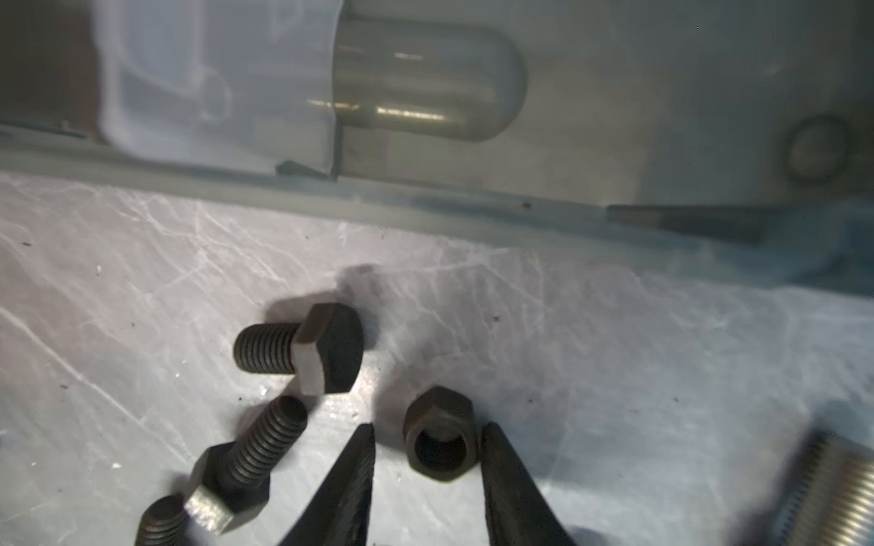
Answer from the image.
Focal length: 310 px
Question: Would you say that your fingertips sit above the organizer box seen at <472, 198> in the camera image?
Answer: No

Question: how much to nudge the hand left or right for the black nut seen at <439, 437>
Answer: 0.5 cm to the right

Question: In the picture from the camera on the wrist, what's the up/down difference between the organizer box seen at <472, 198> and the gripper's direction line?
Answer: 6.5 cm up

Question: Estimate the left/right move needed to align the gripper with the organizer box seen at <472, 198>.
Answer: 1.4 cm to the right

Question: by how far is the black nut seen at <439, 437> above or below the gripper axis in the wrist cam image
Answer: 0.3 cm up

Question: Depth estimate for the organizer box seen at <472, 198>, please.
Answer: Approx. 8.4 cm

